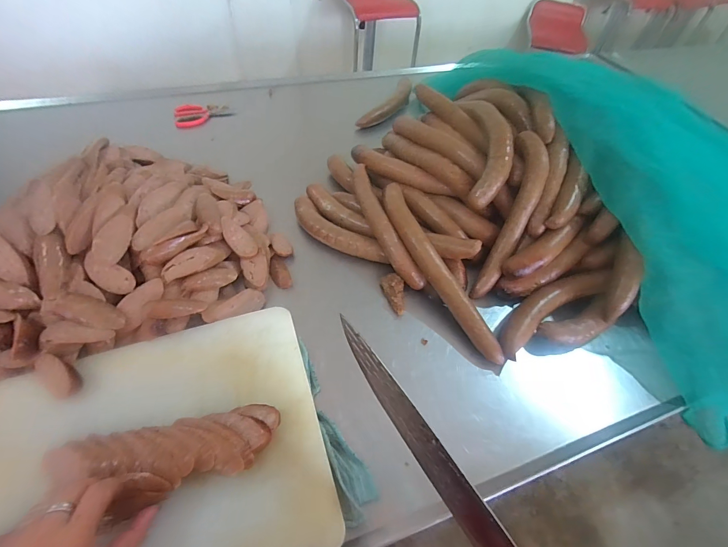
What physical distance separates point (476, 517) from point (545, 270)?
1.263 ft

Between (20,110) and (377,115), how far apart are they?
961mm

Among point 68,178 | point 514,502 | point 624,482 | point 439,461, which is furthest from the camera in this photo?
point 624,482

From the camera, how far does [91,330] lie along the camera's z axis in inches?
17.47

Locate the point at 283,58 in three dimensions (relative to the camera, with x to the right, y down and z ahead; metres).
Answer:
(-0.474, -1.262, 1.977)

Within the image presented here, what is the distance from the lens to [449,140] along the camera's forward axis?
0.603m

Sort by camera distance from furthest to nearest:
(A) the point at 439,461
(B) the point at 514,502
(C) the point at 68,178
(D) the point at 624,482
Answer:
(D) the point at 624,482 → (B) the point at 514,502 → (C) the point at 68,178 → (A) the point at 439,461

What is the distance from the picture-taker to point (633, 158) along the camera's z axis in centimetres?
51.5

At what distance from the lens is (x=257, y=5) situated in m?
1.800

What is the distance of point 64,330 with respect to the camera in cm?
43.3

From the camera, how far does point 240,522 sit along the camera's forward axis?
35.1 cm

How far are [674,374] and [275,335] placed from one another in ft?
1.928

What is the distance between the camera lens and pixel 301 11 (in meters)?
1.847

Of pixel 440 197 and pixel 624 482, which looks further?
pixel 624 482

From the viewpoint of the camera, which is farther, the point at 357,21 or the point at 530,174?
the point at 357,21

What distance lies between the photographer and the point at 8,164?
93.2 cm

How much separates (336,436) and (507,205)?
447mm

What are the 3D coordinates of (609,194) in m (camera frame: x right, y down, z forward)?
(0.390, -0.125, 0.532)

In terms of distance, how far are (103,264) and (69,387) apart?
0.159 meters

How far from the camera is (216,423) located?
1.213 feet

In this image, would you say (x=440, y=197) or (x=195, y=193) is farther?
(x=440, y=197)

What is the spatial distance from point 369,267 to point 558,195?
33.2 centimetres

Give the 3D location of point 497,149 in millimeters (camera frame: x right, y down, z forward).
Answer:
(221, -206, 556)
